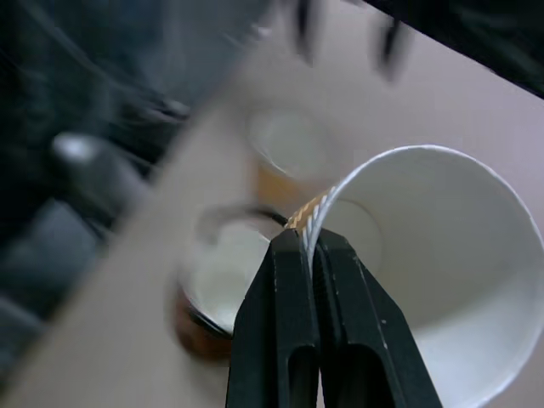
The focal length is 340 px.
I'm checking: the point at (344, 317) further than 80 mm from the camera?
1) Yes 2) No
2
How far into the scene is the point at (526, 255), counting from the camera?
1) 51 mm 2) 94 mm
2
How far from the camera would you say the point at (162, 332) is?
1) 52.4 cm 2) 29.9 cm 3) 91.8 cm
2
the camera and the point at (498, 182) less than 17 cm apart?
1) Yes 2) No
1
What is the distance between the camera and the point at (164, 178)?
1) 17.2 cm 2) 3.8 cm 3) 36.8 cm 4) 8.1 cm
3
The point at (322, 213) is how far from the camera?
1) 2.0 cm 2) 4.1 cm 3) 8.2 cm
3
